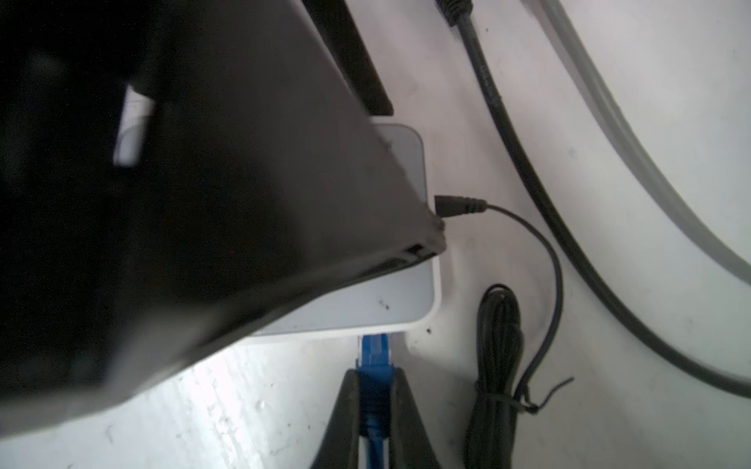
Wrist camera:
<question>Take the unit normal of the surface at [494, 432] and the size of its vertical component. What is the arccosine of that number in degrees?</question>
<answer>13</answer>
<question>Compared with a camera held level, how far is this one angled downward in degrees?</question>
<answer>79</answer>
